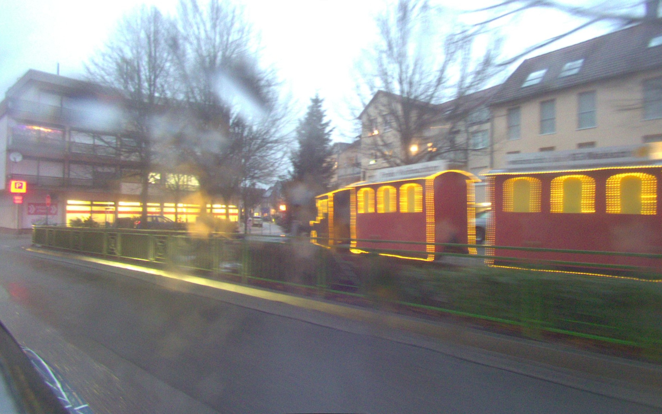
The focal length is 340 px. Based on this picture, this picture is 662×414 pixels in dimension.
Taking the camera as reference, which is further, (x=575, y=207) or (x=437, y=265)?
(x=437, y=265)

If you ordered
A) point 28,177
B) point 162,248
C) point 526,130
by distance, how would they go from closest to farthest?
point 162,248 → point 526,130 → point 28,177

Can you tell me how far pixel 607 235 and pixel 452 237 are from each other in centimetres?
289

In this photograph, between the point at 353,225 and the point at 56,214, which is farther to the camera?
the point at 56,214

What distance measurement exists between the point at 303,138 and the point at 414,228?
10810 mm

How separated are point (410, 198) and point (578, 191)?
3.30 metres

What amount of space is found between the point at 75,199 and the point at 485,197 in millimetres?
35381

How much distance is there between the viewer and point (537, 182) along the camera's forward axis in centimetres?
675

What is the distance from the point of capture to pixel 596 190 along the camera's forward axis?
620cm

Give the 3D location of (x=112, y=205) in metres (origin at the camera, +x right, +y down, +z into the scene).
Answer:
(-20.50, -0.07, 33.04)

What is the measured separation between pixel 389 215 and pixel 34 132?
38.9m

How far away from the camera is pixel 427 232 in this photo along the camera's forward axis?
7.97 meters

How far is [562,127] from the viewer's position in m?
20.5

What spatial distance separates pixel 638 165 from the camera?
5884 millimetres

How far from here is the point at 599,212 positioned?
6.15m

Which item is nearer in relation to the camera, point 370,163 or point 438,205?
point 438,205

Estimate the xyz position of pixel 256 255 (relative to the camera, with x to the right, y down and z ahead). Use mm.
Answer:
(-1397, 965, 6947)

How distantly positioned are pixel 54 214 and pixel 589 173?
3724cm

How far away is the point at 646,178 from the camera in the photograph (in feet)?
19.2

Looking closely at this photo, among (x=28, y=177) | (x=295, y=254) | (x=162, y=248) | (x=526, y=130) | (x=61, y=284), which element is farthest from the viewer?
(x=28, y=177)

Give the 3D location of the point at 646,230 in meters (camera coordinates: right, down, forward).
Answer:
(5.42, 0.40, 5.81)

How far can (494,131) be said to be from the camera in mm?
23636

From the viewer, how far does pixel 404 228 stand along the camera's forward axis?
336 inches
